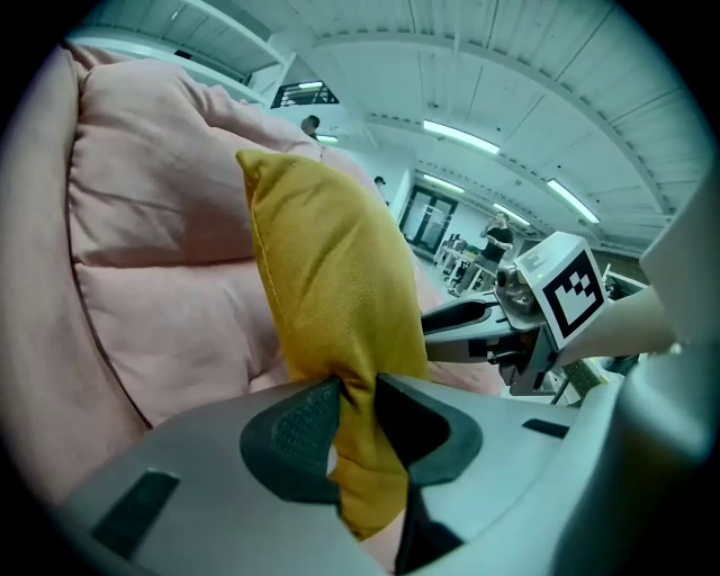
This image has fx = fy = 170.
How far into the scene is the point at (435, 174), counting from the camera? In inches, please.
160.2 inches
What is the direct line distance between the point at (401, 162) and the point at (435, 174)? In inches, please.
45.0 inches
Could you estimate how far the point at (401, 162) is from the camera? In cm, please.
376.2 centimetres
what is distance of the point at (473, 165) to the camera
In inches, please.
118.5 inches
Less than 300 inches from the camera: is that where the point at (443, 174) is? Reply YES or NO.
YES
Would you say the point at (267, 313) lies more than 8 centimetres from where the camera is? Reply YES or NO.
YES
